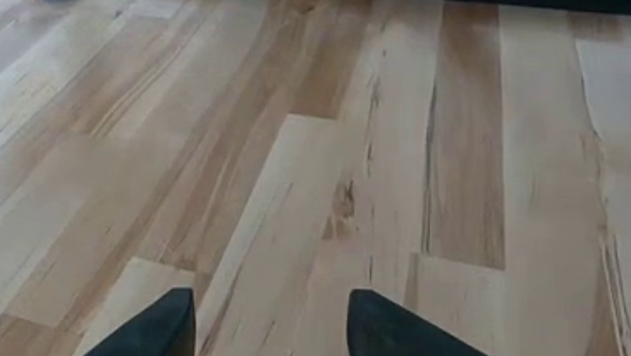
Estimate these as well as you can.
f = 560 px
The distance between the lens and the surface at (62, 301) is twenty-four centimetres.
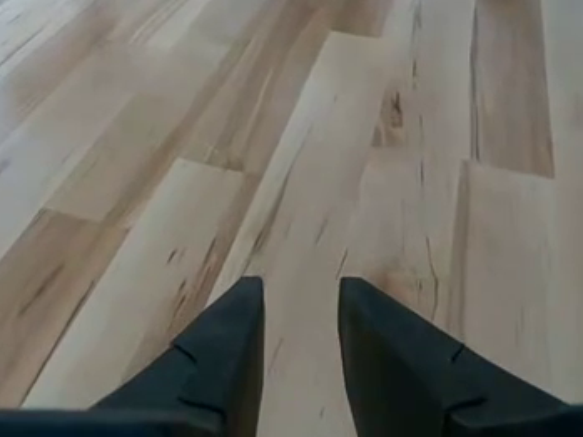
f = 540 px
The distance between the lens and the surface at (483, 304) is twenty-one centimetres.
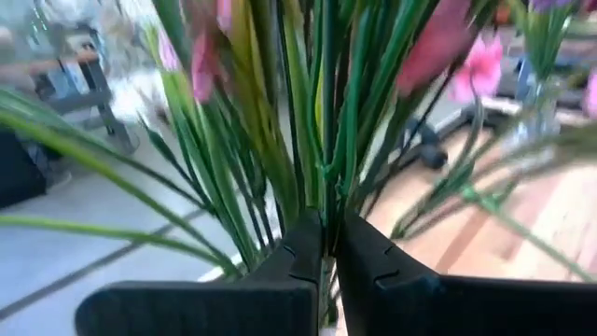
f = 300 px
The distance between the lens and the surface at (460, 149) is fifty-four centimetres.
